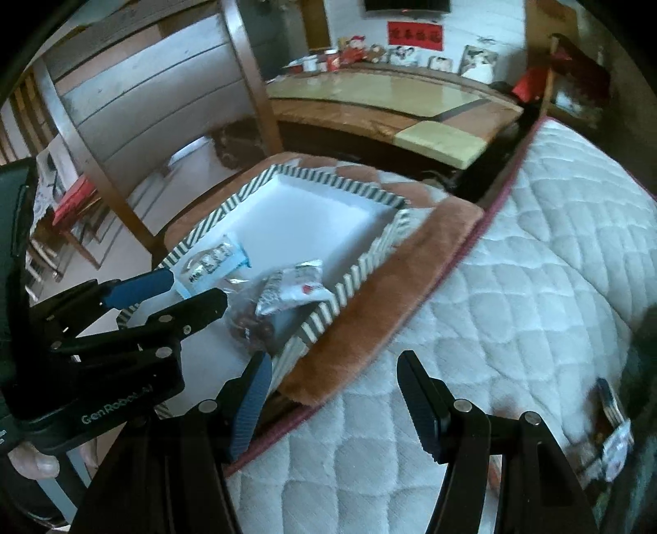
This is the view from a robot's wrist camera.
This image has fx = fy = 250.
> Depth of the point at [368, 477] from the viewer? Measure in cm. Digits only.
18
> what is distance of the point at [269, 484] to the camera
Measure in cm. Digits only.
19
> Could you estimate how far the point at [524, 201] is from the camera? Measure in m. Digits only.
0.31
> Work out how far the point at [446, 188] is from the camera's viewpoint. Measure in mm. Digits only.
483
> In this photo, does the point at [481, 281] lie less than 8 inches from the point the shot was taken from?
nope
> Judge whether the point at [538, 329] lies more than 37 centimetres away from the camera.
nope
